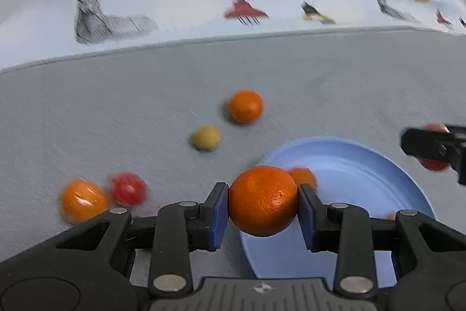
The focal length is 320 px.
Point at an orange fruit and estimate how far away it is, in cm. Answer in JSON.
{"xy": [263, 195], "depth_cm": 13.8}
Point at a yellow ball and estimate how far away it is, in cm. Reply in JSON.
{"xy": [206, 138], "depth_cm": 31.5}
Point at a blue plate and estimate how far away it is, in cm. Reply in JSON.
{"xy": [351, 172], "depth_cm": 33.1}
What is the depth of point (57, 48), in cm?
36.6
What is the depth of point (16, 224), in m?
0.203
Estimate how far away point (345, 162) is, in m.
0.334
